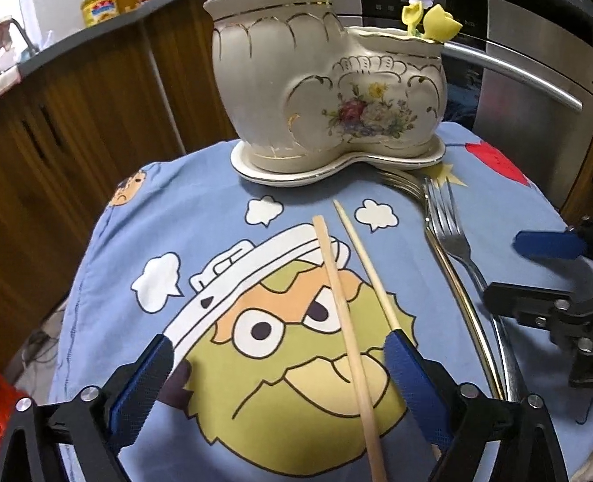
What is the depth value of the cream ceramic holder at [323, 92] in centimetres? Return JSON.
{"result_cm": 14.4}
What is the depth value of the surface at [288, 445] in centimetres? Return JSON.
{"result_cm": 9.4}
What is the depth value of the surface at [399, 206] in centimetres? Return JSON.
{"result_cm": 19.2}
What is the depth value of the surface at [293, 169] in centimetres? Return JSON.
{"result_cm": 19.0}
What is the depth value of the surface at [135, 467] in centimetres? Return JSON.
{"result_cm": 8.0}
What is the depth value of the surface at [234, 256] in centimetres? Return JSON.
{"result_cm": 17.1}
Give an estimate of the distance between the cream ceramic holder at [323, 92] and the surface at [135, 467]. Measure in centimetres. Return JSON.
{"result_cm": 22.8}
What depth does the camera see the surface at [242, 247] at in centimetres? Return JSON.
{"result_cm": 17.5}
